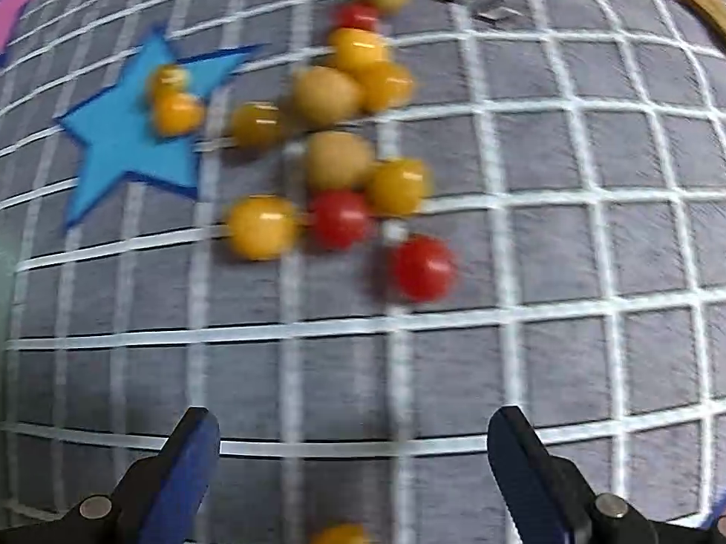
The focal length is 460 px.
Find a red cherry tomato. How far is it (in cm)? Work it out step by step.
Position in the image: (422, 261)
Opposite edges: (423, 235), (423, 301)
Apparent size = 301 - 235 = 66 px
Actual size: about 2.1 cm
Distance from the camera = focal length * actual size / apparent size = 460 * 2.1 / 66 = 14.6 cm
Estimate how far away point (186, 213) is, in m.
0.18
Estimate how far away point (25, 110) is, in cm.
23.0
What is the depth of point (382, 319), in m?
0.16
